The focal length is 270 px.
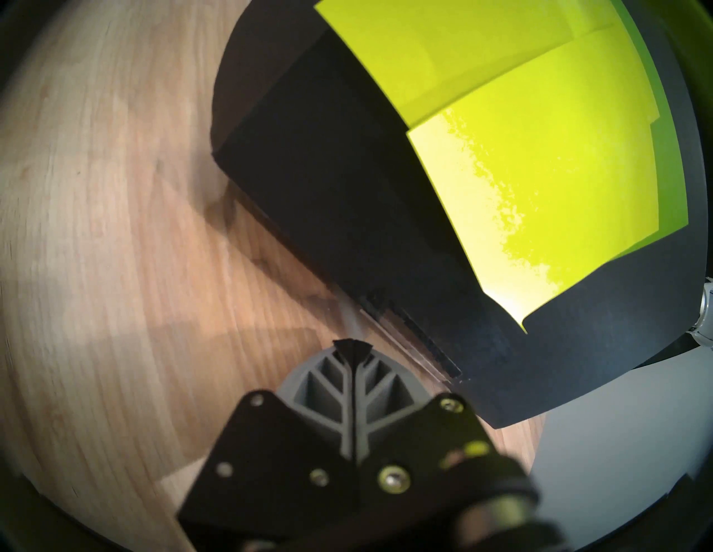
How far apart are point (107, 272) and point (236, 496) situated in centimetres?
7.6

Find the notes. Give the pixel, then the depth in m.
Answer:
(540, 174), 0.067 m

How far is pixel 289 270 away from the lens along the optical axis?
0.420 feet

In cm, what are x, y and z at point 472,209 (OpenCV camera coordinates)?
(3.1, -1.7, 7.0)

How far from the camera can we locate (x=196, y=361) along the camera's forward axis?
87 millimetres

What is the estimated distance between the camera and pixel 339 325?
0.459 feet

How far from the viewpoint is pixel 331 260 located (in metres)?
0.096

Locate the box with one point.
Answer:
(327, 193)

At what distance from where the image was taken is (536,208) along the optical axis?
0.235 ft

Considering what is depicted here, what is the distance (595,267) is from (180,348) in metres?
0.147

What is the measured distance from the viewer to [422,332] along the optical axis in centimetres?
11.3

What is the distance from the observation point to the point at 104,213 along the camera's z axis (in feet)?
0.253

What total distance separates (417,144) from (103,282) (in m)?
0.099

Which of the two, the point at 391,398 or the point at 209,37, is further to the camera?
the point at 209,37

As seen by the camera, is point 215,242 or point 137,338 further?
point 215,242

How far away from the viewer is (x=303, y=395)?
0.284 feet

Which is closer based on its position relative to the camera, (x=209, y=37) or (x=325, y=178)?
(x=325, y=178)

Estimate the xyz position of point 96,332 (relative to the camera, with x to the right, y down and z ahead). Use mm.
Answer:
(-77, 17, 67)

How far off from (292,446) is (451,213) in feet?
0.232
